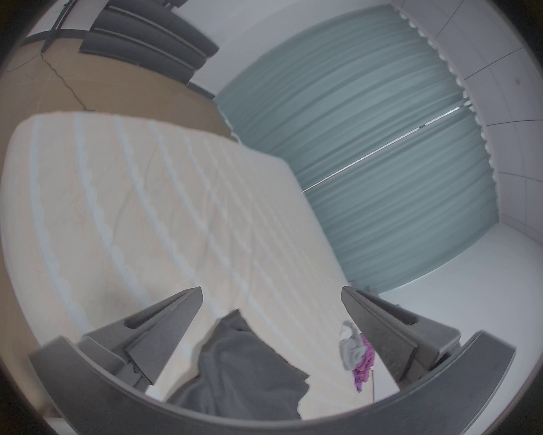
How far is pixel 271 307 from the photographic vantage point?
0.32 m

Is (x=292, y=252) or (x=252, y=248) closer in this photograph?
(x=252, y=248)

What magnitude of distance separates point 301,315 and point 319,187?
134.7 centimetres

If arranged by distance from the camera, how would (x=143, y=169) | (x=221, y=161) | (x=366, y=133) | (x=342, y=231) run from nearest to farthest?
1. (x=143, y=169)
2. (x=221, y=161)
3. (x=366, y=133)
4. (x=342, y=231)

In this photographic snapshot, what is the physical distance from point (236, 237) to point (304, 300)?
330mm

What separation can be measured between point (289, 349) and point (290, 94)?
192.9 centimetres

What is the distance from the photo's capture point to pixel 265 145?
159.4 centimetres

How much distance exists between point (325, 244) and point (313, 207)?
1.768ft

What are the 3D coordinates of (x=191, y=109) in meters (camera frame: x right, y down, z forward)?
(-0.733, -0.990, 1.107)

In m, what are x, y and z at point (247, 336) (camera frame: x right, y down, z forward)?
(-0.039, 0.195, 0.207)

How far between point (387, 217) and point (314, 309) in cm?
142.7

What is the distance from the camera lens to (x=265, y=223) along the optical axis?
481 mm

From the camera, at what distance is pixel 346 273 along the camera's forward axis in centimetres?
171.4

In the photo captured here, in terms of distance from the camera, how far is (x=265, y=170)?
0.72 meters

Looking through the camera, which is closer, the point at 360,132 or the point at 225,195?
the point at 225,195

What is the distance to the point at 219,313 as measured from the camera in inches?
8.30

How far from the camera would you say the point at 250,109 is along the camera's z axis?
1519mm

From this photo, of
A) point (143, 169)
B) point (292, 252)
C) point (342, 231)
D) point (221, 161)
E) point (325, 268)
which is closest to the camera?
point (143, 169)

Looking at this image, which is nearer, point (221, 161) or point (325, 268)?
point (221, 161)

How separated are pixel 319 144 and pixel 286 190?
88.0 cm

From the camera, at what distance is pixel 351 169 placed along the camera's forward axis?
137.8cm

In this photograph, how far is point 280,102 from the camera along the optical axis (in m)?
1.40

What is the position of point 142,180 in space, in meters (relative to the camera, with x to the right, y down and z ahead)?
(-0.201, -0.058, 0.190)
